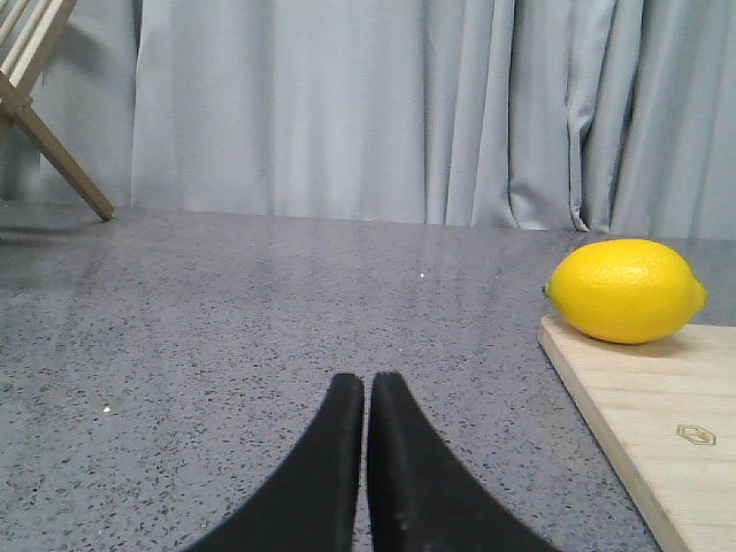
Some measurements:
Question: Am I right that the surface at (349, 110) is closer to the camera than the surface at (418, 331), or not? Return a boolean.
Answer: false

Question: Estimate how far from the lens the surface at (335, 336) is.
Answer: around 40.3cm

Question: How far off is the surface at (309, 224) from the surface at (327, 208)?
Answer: around 5.1cm

